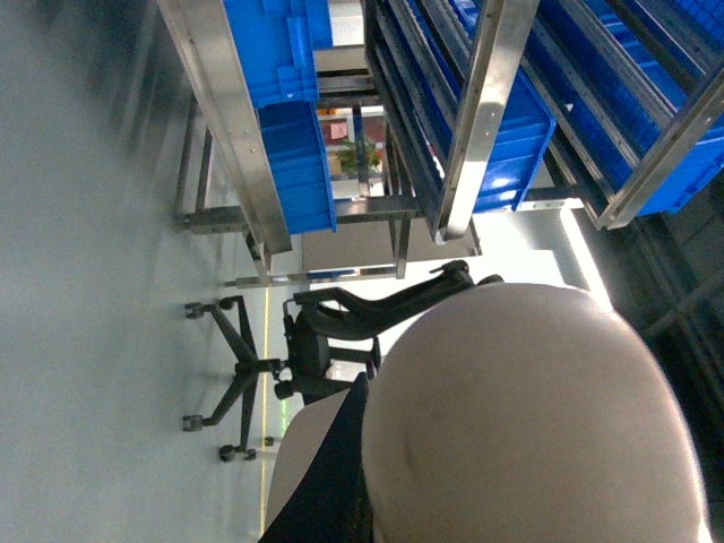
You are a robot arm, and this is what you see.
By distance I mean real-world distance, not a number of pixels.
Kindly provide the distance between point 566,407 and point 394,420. Just about 1.0 in.
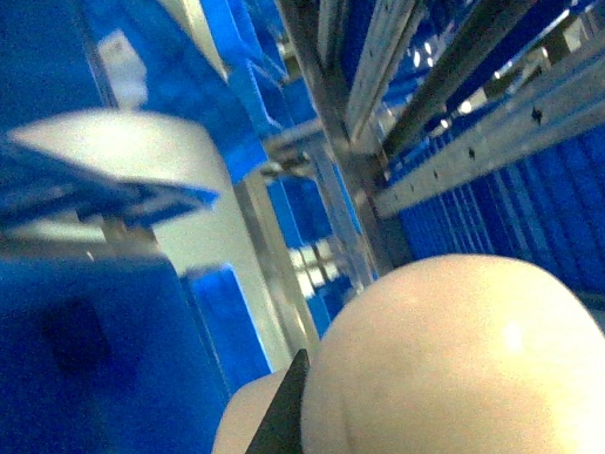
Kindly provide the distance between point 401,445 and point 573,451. Just about 1.0 in.
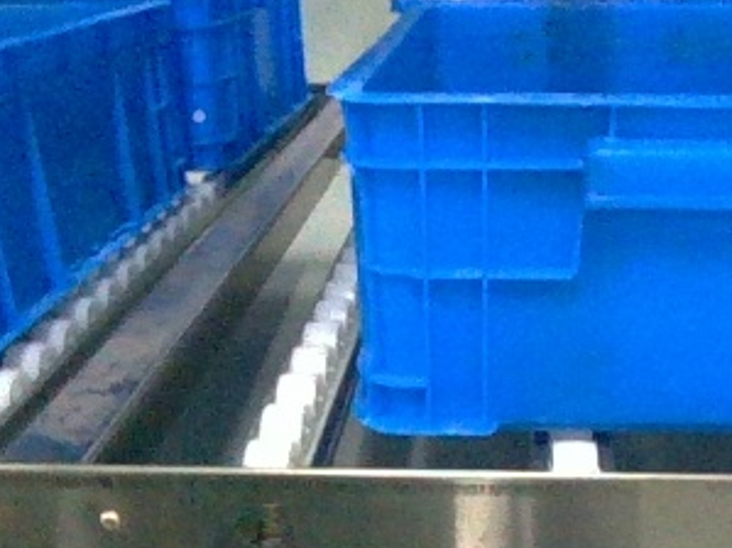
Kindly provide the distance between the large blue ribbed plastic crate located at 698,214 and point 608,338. Just about 2.7 in.
